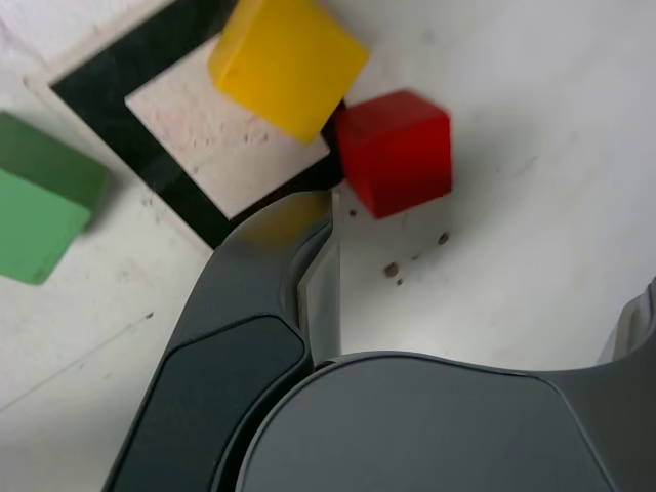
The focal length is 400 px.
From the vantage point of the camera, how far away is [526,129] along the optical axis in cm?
23.6

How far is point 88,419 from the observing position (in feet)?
0.83

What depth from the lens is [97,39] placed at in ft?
0.49

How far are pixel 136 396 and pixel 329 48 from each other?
23.4 cm

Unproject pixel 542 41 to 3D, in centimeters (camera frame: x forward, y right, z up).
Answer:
(20.7, 11.4, 10.7)

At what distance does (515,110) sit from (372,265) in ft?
0.40

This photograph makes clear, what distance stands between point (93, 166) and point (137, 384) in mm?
148

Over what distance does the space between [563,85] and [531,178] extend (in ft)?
0.19

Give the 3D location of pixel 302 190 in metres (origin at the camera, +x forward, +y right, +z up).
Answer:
(0.208, -0.011, 0.029)

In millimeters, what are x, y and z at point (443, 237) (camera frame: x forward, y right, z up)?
(263, 78, 6)

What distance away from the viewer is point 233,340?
0.07 m

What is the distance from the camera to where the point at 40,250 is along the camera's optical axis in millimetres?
146

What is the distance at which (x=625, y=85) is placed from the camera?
24.0 cm

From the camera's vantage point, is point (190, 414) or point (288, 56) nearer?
point (190, 414)

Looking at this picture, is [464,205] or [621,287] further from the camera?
[621,287]

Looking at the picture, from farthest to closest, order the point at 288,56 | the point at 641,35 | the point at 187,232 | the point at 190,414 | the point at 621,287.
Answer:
1. the point at 621,287
2. the point at 641,35
3. the point at 187,232
4. the point at 288,56
5. the point at 190,414

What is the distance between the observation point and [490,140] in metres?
0.23

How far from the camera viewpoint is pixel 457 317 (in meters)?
0.32

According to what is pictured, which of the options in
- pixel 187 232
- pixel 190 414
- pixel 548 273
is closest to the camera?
pixel 190 414

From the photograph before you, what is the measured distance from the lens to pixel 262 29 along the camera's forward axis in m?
0.14

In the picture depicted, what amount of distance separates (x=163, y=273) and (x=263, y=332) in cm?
15.7

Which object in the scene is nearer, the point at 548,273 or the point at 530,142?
the point at 530,142

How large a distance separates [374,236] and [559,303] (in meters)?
0.22
